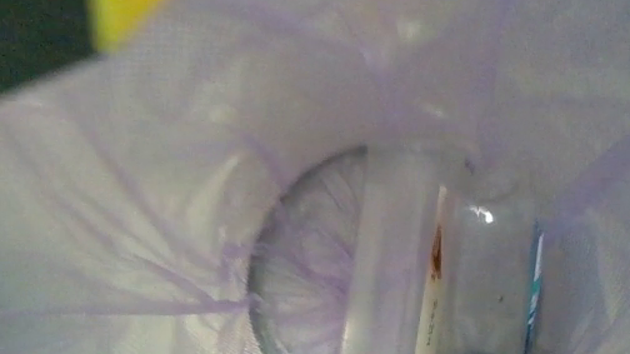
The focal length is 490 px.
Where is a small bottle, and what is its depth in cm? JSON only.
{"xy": [396, 294], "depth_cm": 32.7}
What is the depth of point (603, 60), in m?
0.142
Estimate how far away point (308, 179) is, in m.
0.394
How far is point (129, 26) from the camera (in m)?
0.131
